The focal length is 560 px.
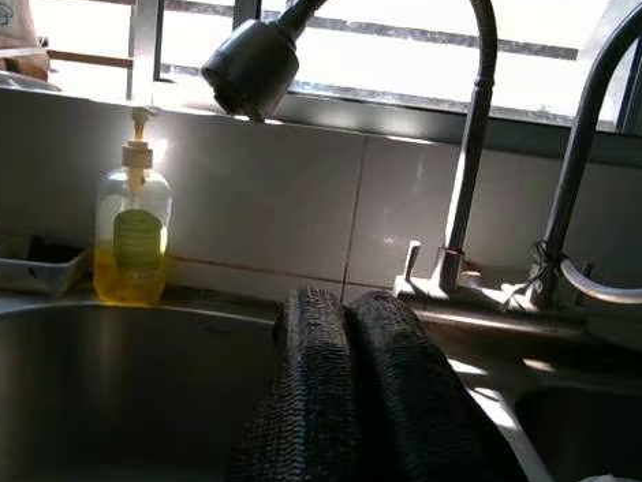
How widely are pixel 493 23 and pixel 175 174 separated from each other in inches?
12.90

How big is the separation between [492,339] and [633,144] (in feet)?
0.85

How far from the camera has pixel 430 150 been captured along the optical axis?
1.839ft

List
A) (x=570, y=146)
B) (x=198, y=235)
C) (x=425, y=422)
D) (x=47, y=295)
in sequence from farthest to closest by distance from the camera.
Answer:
(x=198, y=235)
(x=47, y=295)
(x=570, y=146)
(x=425, y=422)

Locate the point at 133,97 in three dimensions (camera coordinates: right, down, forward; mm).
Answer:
(-218, -167, 640)

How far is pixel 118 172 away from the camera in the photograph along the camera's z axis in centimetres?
52.3

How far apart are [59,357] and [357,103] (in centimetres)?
39.6

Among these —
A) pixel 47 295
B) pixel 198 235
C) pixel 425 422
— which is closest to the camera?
pixel 425 422

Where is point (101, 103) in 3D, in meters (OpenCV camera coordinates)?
(-0.224, -0.141, 0.561)

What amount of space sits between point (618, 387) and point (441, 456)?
20.58 inches

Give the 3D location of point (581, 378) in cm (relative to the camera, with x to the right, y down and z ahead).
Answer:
(23.7, 12.6, 51.0)

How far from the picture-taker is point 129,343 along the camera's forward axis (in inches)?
20.79

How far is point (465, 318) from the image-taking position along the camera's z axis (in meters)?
0.48

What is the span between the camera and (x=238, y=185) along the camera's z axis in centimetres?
57.2

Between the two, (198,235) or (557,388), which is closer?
(557,388)

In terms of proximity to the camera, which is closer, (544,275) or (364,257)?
(544,275)

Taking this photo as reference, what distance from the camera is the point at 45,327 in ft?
1.62

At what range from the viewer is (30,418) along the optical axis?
484mm

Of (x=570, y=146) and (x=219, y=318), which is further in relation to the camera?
(x=219, y=318)

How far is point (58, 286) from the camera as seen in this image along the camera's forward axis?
1.713ft

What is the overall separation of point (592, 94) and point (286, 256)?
0.31m

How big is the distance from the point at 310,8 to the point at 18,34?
668mm

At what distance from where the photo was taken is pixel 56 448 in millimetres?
501
